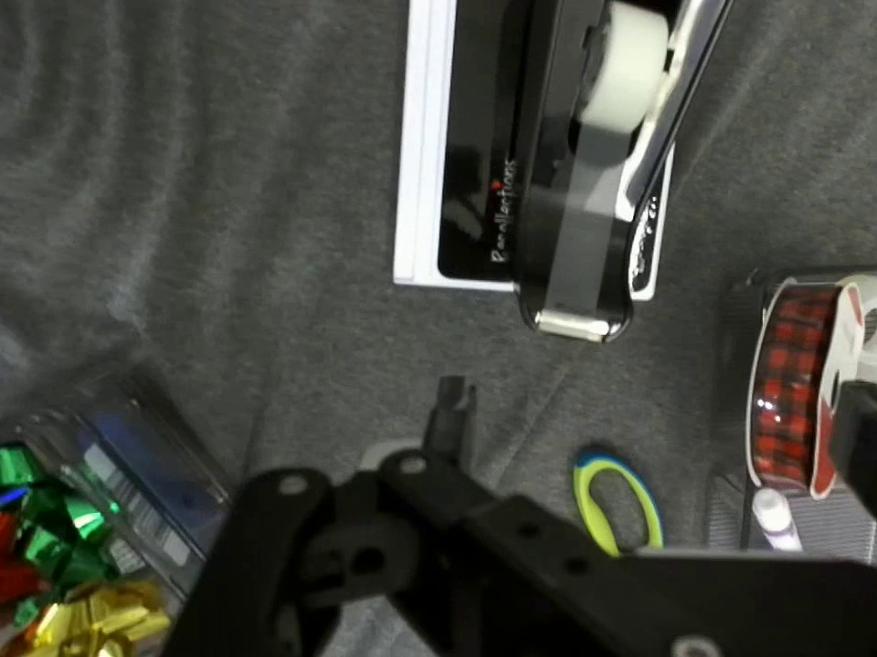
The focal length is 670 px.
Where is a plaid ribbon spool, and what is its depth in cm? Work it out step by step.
Position in the image: (797, 338)
Opposite edges: (773, 486), (805, 285)
Span in the image = sqrt((805 - 773)^2 + (486 - 285)^2) = 204 px
True span ≈ 9.1 cm
Depth = focal length * true span / span in the image = 670 * 9.1 / 204 = 29.9 cm
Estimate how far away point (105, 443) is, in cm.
24.2
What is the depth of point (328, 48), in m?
0.285
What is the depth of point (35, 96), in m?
0.268
